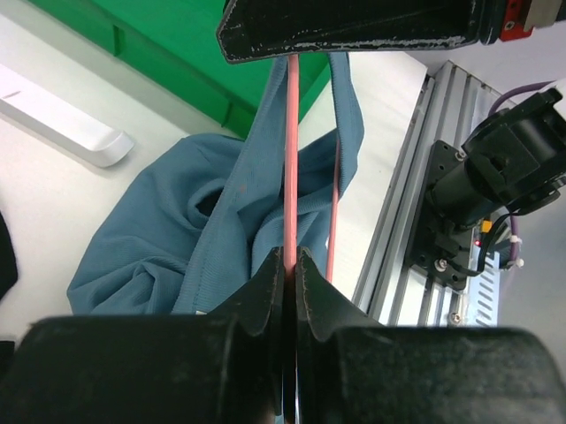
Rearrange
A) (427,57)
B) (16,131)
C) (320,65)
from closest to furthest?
(16,131), (320,65), (427,57)

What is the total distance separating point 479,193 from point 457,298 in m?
0.110

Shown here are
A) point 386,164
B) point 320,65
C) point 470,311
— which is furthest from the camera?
point 320,65

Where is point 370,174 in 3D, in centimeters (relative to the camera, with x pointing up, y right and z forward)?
(4.4, 9.5, 39.7)

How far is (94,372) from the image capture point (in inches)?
1.22

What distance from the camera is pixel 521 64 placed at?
1.784ft

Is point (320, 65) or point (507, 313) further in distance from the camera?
point (320, 65)

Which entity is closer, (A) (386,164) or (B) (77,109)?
(B) (77,109)

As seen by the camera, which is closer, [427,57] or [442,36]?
[442,36]

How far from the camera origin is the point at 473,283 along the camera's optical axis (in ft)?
1.212

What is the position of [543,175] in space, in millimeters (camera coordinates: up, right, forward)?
(30, 207, 276)

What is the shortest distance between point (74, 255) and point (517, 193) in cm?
35.9

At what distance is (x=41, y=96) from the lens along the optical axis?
0.915 feet

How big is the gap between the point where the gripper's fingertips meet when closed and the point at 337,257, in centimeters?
18.9

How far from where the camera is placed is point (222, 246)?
0.224m

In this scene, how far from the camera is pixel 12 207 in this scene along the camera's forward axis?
0.252 m

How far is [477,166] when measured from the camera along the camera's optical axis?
0.320m

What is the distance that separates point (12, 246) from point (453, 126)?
524 millimetres

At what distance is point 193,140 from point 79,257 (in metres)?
0.131

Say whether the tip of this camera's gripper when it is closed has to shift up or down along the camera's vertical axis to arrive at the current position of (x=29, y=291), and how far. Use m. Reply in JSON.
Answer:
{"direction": "down", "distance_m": 0.034}

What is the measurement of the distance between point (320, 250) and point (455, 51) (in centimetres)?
48.6

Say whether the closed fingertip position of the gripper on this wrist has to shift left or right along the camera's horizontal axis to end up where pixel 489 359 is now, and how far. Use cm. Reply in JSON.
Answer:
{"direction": "right", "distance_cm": 1.7}

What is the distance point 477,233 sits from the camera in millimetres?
403

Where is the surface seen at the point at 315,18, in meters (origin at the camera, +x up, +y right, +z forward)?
(0.061, 0.009, 0.108)

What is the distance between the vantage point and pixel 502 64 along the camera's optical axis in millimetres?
555

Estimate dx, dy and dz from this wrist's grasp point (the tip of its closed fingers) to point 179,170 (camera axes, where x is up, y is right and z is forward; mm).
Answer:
(54, -89, 131)

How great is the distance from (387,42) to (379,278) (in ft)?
0.879
